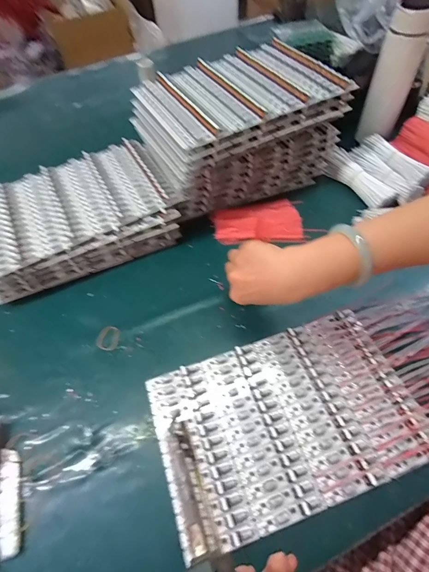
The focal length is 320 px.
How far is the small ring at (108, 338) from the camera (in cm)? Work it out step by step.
Edge pixels: (108, 325), (108, 351)
Physical size ≈ 3.6 cm
Apparent size = 351 - 325 = 26 px
Distance from the camera = focal length * physical size / apparent size = 320 * 3.6 / 26 = 44.3 cm
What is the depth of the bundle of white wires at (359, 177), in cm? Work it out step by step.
Edge pixels: (327, 156), (390, 204)
Physical size ≈ 14.1 cm
Apparent size = sqrt((390 - 327)^2 + (204 - 156)^2) = 79 px
Distance from the camera = focal length * physical size / apparent size = 320 * 14.1 / 79 = 57.1 cm
